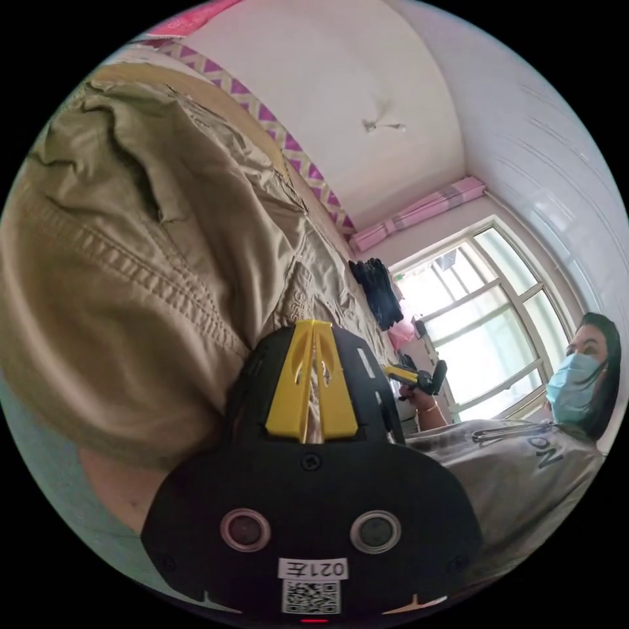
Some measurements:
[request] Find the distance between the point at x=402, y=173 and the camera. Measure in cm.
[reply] The depth is 227.8 centimetres.
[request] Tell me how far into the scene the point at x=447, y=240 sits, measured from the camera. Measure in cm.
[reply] 241.0 centimetres, roughly.
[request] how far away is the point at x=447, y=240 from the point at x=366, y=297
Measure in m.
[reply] Just about 2.346 metres.
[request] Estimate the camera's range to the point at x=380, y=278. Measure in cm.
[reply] It's about 130.5 centimetres away.
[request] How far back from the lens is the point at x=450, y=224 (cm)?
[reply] Approximately 238.7 centimetres.
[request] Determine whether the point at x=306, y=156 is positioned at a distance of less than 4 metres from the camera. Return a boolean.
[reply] True
